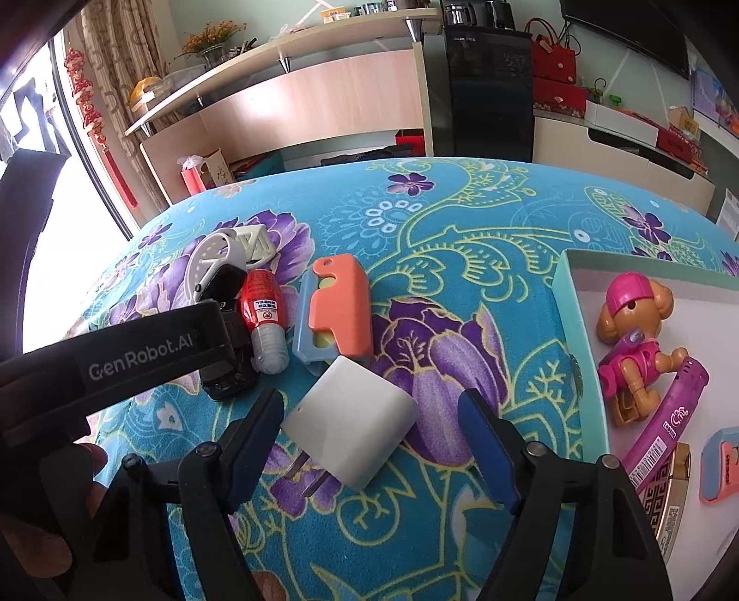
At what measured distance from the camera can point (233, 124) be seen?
112.0 centimetres

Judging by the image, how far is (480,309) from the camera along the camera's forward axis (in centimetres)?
14.9

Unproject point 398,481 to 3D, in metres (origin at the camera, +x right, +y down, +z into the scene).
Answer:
(0.012, 0.067, 0.102)

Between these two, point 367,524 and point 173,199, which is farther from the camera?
point 173,199

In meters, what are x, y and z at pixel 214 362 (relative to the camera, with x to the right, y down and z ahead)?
(-0.071, 0.021, 0.116)

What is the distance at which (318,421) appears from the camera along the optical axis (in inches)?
3.72

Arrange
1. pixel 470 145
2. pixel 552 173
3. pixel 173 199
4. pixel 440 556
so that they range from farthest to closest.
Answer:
1. pixel 173 199
2. pixel 470 145
3. pixel 552 173
4. pixel 440 556

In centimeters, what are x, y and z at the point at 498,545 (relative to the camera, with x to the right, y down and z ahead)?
(5.1, 8.8, 7.5)

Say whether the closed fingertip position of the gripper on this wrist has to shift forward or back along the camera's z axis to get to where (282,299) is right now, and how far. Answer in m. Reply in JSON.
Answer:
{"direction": "forward", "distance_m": 0.039}

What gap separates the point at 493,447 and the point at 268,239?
20.3 cm

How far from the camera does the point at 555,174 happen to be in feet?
0.73

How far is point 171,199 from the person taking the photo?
1.04m

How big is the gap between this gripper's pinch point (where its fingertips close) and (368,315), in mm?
40

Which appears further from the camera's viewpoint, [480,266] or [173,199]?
[173,199]

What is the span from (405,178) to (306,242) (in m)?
0.12

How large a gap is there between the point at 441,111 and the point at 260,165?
969 mm

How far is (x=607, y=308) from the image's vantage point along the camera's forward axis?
0.359 ft

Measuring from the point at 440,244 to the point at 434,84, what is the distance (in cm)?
129.3

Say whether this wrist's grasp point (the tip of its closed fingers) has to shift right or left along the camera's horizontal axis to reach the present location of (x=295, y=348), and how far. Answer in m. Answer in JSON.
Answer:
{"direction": "left", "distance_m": 0.036}

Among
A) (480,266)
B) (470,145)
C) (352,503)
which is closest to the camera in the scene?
(352,503)

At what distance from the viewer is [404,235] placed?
0.20 m

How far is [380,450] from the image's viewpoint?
89 mm

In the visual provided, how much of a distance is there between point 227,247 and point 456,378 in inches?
6.68

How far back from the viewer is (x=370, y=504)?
97 millimetres

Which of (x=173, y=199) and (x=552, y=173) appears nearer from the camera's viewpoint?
(x=552, y=173)

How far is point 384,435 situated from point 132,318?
0.26m

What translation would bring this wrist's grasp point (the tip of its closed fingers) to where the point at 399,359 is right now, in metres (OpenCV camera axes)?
(0.015, -0.016, 0.011)
